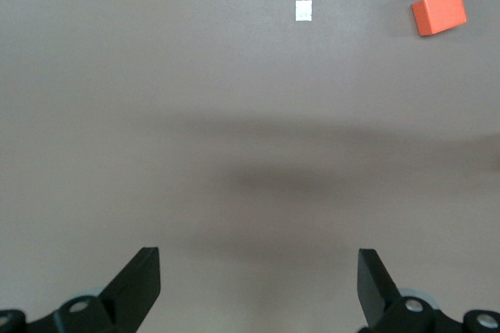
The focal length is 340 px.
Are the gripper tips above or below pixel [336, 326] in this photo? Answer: above
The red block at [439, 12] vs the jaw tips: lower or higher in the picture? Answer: higher
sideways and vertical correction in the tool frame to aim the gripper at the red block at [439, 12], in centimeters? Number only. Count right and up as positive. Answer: (22.7, 19.5)
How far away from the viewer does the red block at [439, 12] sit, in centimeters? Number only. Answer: 45.9
